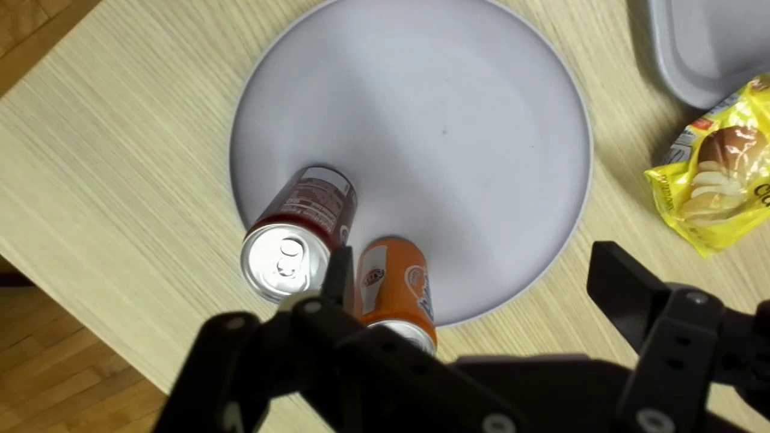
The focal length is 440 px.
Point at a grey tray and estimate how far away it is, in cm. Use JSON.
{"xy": [710, 32], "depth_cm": 29.3}
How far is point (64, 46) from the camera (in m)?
0.30
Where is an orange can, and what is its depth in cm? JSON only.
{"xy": [391, 301], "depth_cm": 27.4}
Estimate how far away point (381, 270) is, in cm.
30.8
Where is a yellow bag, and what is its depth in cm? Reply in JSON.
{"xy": [710, 182], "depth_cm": 28.9}
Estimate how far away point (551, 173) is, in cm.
32.9
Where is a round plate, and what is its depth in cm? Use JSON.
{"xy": [412, 92], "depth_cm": 31.0}
